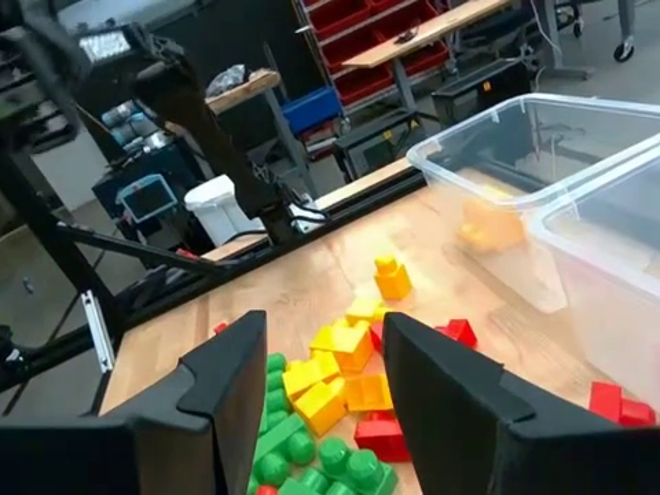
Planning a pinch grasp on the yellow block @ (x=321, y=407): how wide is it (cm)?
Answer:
4.5 centimeters
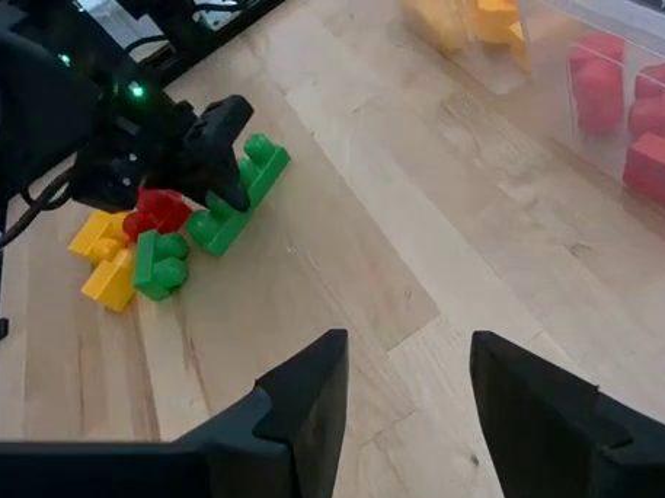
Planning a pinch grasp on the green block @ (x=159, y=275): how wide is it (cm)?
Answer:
4.5 centimeters
